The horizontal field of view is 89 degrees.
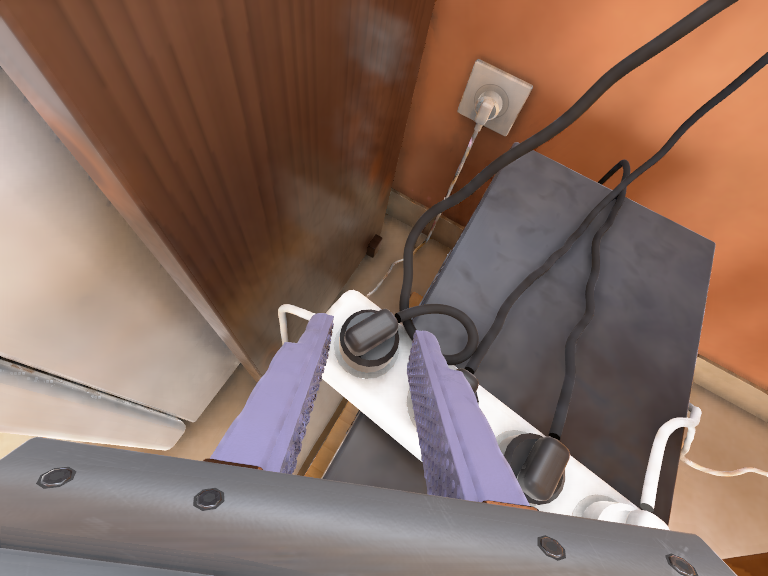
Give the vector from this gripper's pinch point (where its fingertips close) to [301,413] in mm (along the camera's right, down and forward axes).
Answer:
(-17, 8, -92)

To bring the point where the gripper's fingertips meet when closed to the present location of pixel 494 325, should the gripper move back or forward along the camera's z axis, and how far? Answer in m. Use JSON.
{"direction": "forward", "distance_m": 0.037}

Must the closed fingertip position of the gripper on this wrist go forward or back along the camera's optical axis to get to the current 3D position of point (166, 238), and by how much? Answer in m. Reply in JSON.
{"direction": "forward", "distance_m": 0.028}

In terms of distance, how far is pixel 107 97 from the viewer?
0.519 ft

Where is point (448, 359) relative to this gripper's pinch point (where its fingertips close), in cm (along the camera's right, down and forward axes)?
(4.4, 1.2, 1.7)

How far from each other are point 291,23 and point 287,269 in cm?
25.9

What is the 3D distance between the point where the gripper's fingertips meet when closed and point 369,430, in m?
0.08

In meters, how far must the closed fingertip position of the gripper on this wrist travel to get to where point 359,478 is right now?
0.09

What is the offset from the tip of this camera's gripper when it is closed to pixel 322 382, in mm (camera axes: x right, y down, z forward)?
(-105, 143, 501)

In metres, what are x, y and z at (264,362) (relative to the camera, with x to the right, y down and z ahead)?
(-0.172, 0.107, 0.558)

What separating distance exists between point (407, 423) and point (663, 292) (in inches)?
10.13

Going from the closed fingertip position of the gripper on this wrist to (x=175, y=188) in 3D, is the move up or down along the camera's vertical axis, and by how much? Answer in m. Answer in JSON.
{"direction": "up", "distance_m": 0.086}

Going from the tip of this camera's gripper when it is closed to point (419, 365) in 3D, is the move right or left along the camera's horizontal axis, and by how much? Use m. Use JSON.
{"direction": "right", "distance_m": 0.023}

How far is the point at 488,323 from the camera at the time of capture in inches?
11.54

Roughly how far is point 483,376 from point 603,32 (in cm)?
41.6

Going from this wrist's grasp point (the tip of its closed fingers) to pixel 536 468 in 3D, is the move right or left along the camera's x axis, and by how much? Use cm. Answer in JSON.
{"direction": "right", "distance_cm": 8.0}

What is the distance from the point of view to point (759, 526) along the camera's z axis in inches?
27.72

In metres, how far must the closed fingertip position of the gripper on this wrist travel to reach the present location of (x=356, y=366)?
0.02

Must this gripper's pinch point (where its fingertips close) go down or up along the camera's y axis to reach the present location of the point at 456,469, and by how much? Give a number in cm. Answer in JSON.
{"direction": "down", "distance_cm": 1.7}

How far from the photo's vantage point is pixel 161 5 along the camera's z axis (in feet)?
0.52
